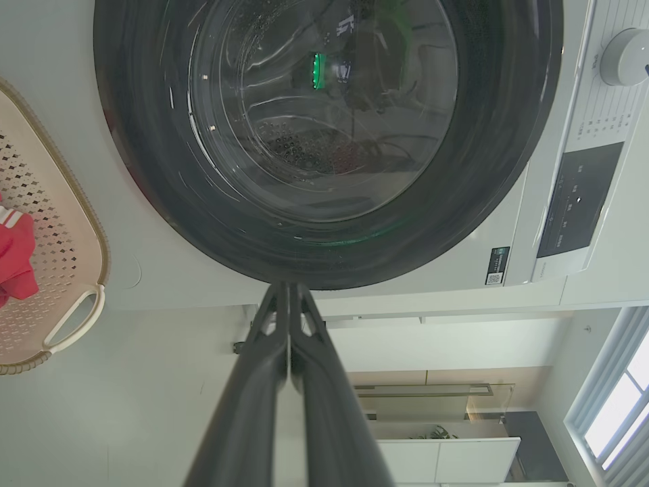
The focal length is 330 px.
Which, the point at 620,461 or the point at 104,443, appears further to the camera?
the point at 620,461

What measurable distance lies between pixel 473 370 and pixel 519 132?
3222mm

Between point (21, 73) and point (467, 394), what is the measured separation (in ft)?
12.242

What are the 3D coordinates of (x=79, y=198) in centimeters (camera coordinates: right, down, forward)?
(-30.4, -5.5, 38.2)

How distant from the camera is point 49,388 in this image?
451 millimetres

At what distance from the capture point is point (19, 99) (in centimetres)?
30.5

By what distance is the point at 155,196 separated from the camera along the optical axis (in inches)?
14.97

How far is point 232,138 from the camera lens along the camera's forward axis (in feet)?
1.342

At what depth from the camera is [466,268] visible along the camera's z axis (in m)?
0.484

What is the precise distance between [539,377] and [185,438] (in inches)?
128.06

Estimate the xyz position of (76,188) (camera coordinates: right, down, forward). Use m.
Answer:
(-0.304, -0.067, 0.377)

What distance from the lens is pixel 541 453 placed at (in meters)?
2.994

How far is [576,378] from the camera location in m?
2.680

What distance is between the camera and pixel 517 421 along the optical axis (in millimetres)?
3260

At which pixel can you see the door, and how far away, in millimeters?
(328, 136), 422 millimeters

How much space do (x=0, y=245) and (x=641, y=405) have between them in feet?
10.401

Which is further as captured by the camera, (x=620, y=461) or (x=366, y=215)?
(x=620, y=461)

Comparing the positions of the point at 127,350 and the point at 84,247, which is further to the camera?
the point at 127,350
